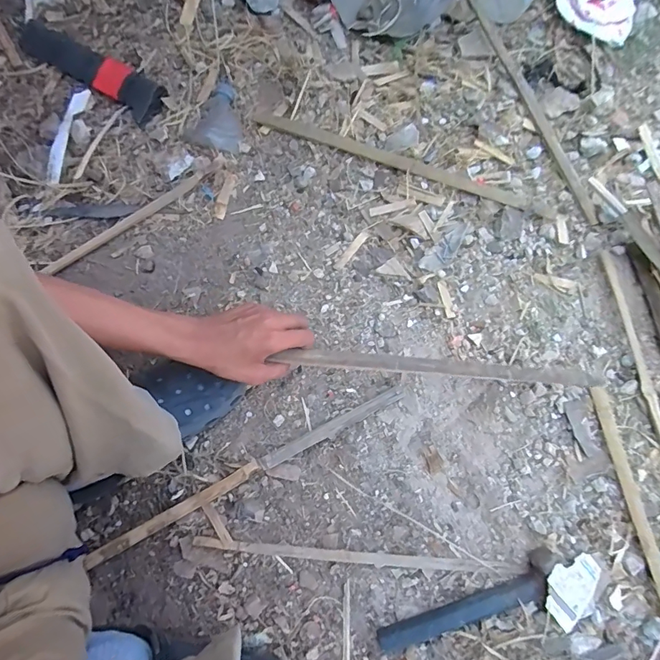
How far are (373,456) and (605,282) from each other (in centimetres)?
43.0

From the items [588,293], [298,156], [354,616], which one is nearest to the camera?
[354,616]

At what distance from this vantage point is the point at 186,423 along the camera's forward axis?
21.83 inches

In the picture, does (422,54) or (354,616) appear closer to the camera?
(354,616)

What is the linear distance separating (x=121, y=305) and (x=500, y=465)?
50.7 cm

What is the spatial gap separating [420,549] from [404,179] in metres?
0.534

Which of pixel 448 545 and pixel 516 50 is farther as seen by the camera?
pixel 516 50

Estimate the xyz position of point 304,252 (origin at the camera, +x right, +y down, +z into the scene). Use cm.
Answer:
(-3.9, -11.9, 66.7)

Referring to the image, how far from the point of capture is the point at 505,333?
617 millimetres

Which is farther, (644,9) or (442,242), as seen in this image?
(644,9)

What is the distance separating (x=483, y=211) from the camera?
0.671m

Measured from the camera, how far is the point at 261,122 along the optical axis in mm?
720

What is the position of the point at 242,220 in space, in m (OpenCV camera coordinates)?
(-0.139, -0.173, 0.682)

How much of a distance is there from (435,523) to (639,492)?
26.3 cm

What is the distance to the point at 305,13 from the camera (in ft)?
2.599

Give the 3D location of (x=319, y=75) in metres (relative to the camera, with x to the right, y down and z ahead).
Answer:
(-0.017, -0.419, 0.711)

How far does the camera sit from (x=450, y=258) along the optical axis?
2.127ft

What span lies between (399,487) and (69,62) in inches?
34.38

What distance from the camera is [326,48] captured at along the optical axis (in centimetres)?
77.2

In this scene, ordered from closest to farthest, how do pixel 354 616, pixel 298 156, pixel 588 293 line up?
1. pixel 354 616
2. pixel 588 293
3. pixel 298 156

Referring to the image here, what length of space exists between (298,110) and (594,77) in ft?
1.655

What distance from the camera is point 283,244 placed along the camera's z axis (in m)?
0.667

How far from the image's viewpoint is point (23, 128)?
2.308 ft
